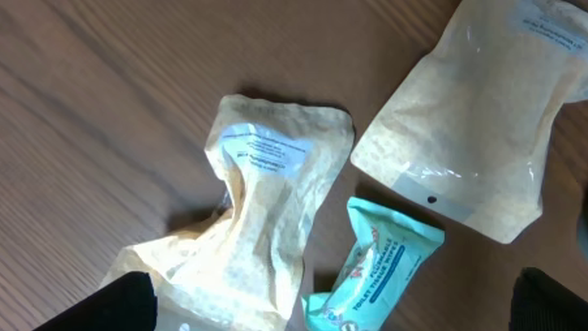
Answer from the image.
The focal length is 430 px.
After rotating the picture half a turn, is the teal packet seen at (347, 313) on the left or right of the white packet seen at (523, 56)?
Right
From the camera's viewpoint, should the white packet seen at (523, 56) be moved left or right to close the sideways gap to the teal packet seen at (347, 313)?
Left
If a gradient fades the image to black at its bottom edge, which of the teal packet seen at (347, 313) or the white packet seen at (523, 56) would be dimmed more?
The teal packet
